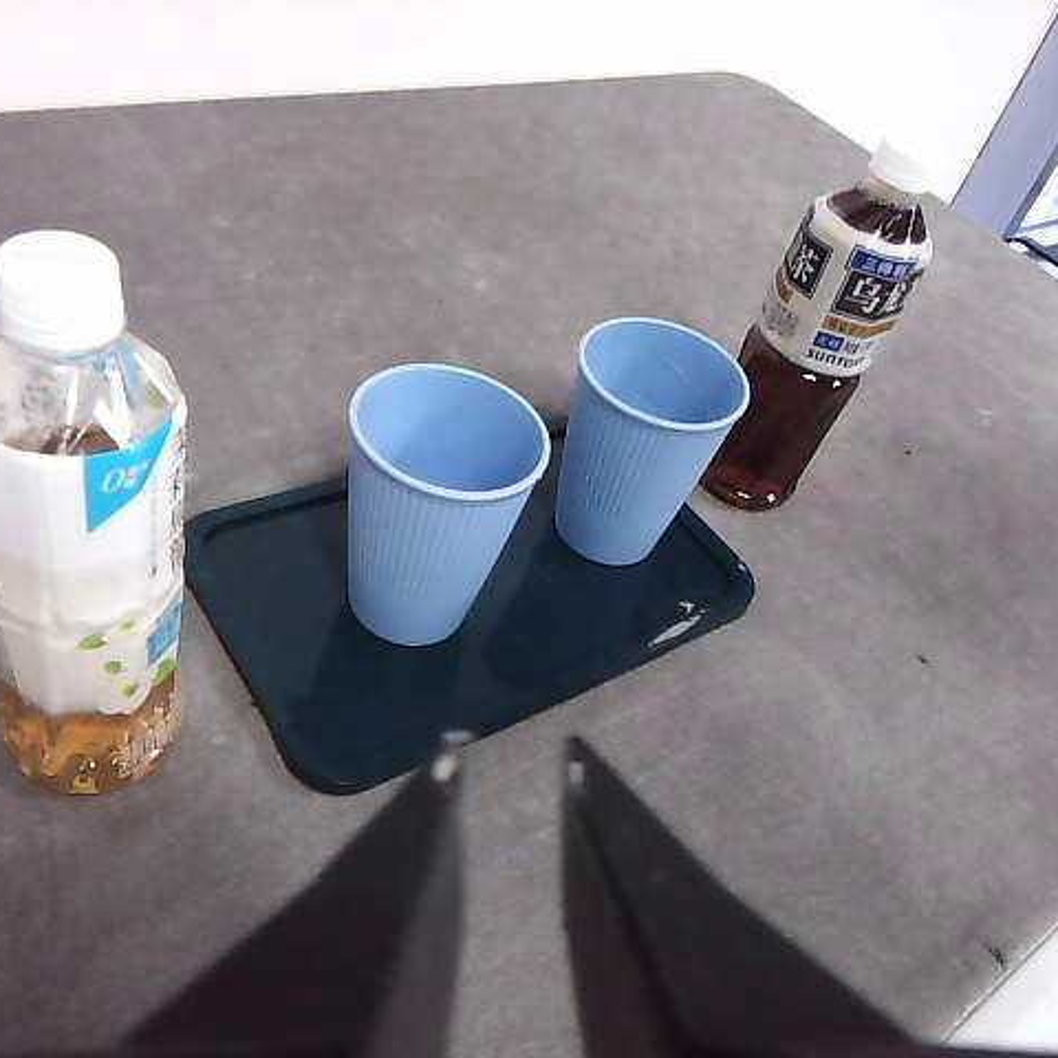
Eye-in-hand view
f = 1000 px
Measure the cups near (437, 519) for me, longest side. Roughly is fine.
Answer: Probably 12cm.
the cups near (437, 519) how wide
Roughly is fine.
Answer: The cups near (437, 519): about 7cm.
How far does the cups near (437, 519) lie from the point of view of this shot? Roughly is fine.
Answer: Somewhere near 39cm.
